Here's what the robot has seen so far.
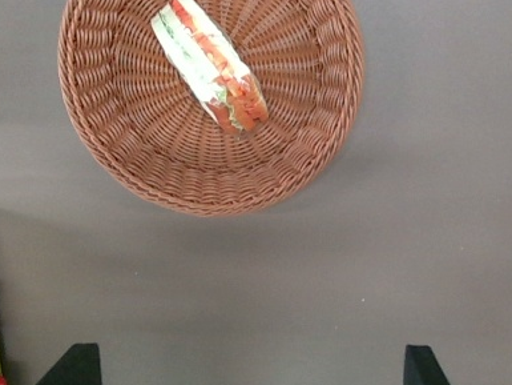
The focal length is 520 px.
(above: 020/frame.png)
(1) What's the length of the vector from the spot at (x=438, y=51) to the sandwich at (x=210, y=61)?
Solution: The estimated distance from the sandwich at (x=210, y=61) to the spot at (x=438, y=51) is 253 mm.
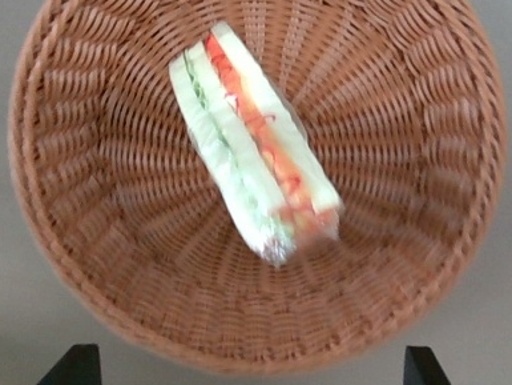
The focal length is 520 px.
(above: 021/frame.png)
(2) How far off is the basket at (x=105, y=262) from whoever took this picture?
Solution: In camera coordinates, the basket at (x=105, y=262) has a depth of 351 mm.
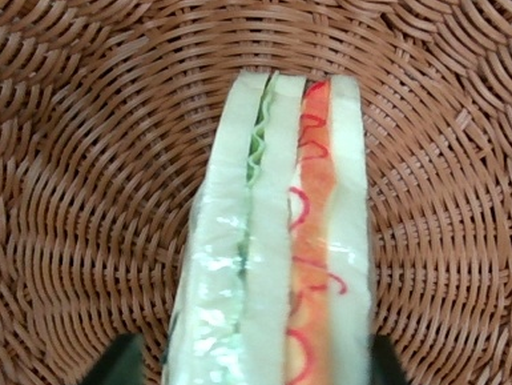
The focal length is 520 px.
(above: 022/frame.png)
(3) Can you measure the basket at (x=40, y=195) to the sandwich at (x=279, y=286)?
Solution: The basket at (x=40, y=195) and the sandwich at (x=279, y=286) are 129 mm apart.
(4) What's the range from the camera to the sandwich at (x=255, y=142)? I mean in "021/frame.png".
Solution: By my estimate, the sandwich at (x=255, y=142) is 262 mm from the camera.
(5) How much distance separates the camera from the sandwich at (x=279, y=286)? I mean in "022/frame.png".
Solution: The sandwich at (x=279, y=286) has a depth from the camera of 139 mm.
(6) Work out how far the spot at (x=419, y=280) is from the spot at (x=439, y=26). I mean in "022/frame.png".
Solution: Measured point to point, the spot at (x=419, y=280) and the spot at (x=439, y=26) are 103 mm apart.
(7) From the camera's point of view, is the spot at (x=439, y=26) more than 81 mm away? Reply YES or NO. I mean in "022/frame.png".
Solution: YES
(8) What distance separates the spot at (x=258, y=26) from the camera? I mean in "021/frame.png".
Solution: The spot at (x=258, y=26) is at a depth of 322 mm.
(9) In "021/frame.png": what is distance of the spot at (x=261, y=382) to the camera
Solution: The camera is separated from the spot at (x=261, y=382) by 418 mm.
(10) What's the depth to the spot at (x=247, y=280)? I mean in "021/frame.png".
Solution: Seen from the camera, the spot at (x=247, y=280) lies at a depth of 373 mm.
